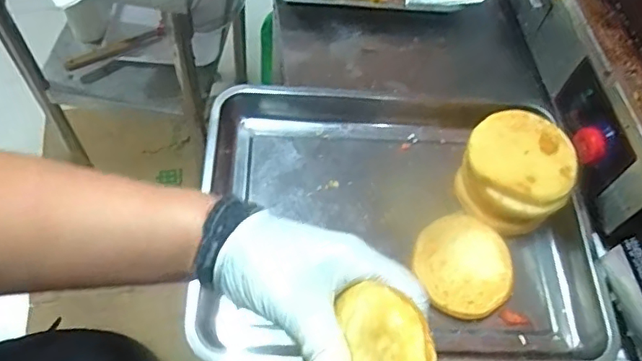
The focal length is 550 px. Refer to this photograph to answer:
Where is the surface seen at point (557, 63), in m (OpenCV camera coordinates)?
(0.322, -0.159, 0.748)

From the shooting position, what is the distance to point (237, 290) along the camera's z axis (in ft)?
0.997

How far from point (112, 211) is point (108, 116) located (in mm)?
950

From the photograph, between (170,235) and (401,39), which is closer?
(170,235)

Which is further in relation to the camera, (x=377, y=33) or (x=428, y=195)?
(x=377, y=33)

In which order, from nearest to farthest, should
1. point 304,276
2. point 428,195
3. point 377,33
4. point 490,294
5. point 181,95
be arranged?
point 304,276, point 490,294, point 428,195, point 377,33, point 181,95

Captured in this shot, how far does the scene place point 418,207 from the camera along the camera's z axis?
68.0cm

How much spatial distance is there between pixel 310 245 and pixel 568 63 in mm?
574

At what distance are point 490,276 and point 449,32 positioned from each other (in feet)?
1.270

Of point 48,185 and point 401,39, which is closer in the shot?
point 48,185

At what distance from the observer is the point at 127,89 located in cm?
118.6

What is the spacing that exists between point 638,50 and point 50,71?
3.730ft

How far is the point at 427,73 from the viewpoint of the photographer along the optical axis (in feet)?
2.733

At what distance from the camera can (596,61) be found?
599 mm

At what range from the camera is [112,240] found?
1.017 feet

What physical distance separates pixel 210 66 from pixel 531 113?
0.750 metres

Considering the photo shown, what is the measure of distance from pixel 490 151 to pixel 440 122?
0.118 metres

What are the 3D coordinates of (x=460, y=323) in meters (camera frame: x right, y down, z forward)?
(0.149, 0.152, 0.588)

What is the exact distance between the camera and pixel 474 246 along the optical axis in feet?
2.042

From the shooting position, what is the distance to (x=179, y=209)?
32.2 cm

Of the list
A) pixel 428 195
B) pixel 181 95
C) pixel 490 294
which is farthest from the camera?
pixel 181 95

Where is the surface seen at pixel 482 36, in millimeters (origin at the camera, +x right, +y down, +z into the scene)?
(239, -213, 815)

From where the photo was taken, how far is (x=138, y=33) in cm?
124.9
